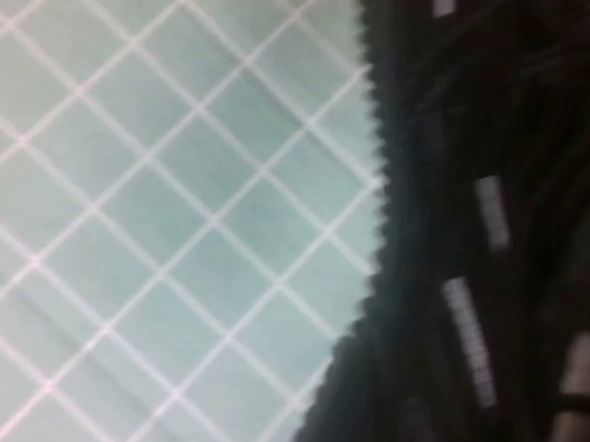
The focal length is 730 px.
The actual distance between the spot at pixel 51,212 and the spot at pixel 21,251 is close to 0.025 m.
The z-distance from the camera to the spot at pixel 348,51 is 0.434 m.
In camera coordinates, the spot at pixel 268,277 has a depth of 0.400 m.
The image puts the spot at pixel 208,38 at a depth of 0.419 m.
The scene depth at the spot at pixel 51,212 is 0.384 m.
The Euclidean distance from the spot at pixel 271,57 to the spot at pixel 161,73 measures 0.063 m.
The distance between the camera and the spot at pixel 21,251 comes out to 0.377 m.
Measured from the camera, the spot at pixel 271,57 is 0.424 m away.
